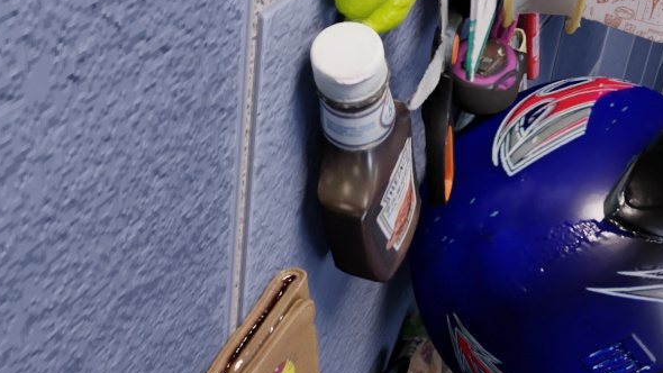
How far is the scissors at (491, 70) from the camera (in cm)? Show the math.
Opposite edges: (491, 21), (490, 117)
Actual size across the view ≈ 7.8 cm
Apparent size = √((491 − 490)² + (117 − 21)²) = 96 px
Focal length ≈ 1030 px
Distance from the camera = focal length × actual size ÷ apparent size = 1030 × 7.8 ÷ 96 = 83.7 cm
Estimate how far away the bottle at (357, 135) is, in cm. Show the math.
Opposite edges: (359, 22), (372, 281)
Actual size across the view ≈ 14.4 cm
Apparent size = √((372 − 359)² + (281 − 22)²) = 259 px
Distance from the camera = focal length × actual size ÷ apparent size = 1030 × 14.4 ÷ 259 = 57.3 cm
